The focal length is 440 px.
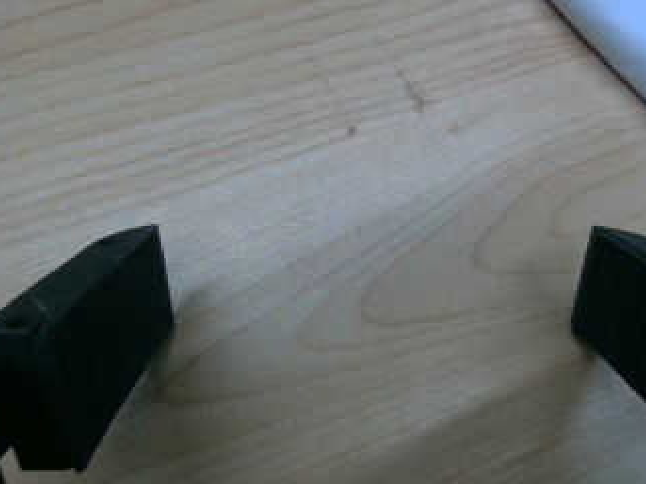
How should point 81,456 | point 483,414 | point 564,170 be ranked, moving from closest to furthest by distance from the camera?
1. point 81,456
2. point 483,414
3. point 564,170

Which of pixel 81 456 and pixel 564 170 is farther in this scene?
pixel 564 170

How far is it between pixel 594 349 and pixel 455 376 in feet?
0.105

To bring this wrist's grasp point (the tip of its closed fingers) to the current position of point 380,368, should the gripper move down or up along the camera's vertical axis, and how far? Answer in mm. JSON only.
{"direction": "down", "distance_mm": 20}

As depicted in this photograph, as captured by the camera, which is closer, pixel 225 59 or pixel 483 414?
pixel 483 414

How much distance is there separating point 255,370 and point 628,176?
104 millimetres

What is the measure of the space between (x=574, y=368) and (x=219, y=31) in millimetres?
131

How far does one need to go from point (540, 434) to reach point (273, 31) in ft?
0.417

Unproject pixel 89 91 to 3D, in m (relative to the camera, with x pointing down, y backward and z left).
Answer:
(-0.042, -0.124, 0.065)

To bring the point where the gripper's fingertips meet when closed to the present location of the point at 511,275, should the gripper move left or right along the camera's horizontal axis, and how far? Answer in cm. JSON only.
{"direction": "right", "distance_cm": 3.0}

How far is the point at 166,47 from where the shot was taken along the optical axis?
130mm

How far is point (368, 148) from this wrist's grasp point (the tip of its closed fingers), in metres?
0.031

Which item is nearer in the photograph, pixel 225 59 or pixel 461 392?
pixel 461 392

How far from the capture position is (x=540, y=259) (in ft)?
0.330

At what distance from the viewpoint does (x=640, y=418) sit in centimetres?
8.6

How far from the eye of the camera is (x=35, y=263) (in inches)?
4.05

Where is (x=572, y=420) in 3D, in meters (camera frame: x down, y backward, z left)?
(0.036, -0.086, -0.050)

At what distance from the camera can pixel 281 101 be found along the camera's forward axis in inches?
4.77

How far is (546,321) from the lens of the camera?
9.5 cm

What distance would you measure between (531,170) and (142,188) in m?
0.099

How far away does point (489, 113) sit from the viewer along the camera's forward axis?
4.66 inches

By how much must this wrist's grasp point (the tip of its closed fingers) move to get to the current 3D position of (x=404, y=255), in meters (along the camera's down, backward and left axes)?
(-0.003, 0.010, -0.005)

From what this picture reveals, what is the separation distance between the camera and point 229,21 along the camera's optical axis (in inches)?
5.30

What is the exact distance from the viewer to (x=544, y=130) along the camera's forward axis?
11.6cm

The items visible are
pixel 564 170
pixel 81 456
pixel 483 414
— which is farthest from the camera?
pixel 564 170

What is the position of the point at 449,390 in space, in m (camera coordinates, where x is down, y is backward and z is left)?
(0.031, -0.089, -0.026)

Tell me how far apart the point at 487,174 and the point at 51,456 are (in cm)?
10.5
